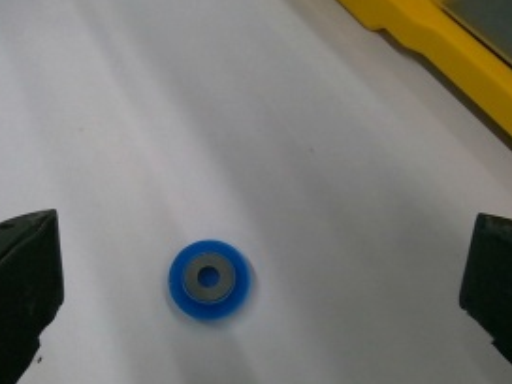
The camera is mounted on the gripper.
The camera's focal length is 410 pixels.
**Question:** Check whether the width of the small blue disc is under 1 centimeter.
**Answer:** Nope.

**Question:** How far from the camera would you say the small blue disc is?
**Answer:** 15.1 centimeters.

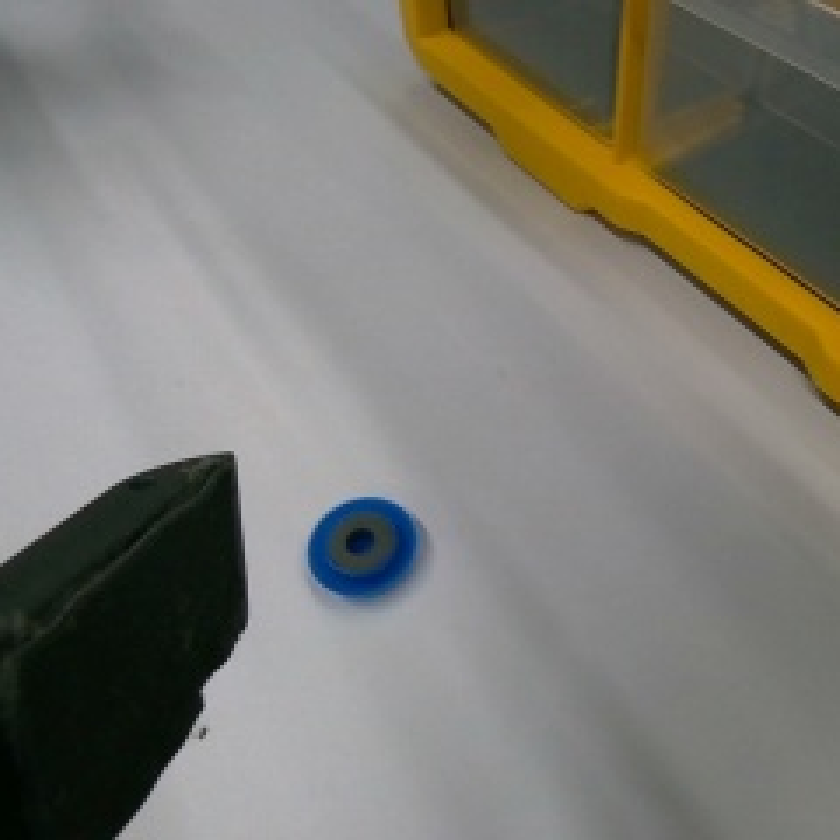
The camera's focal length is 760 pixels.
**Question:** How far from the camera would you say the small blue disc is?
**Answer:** 21.0 centimeters.

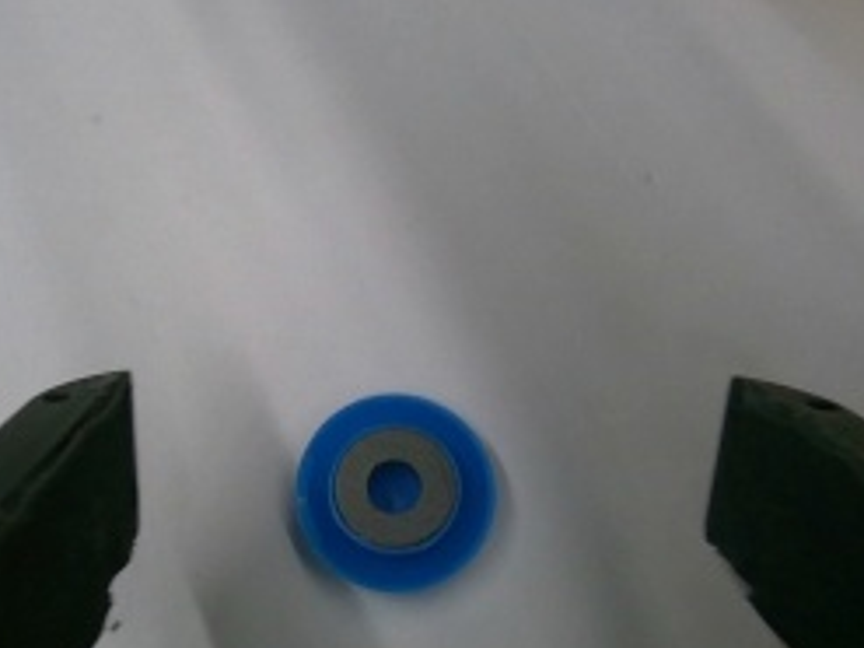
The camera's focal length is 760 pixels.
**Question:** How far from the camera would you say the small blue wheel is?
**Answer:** 11.6 centimeters.

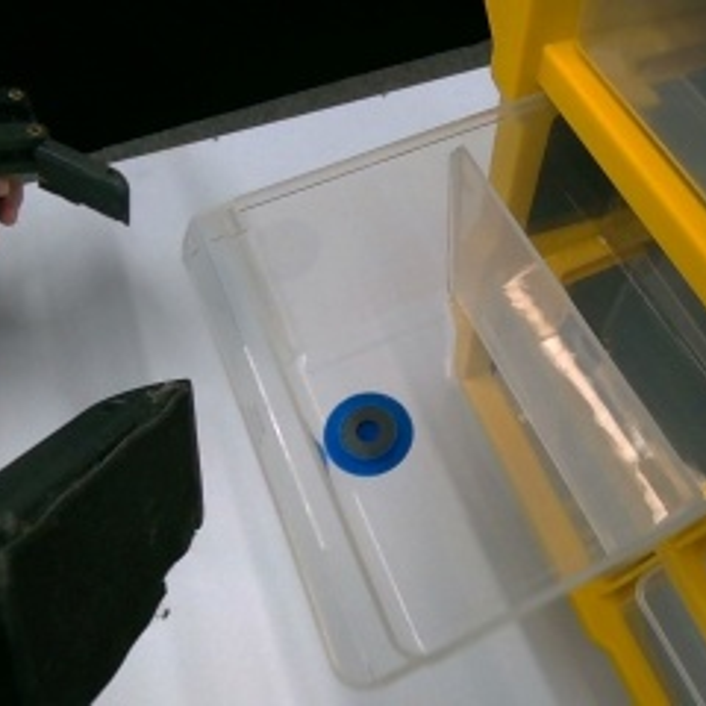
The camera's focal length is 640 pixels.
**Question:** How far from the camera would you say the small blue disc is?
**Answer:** 20.6 centimeters.

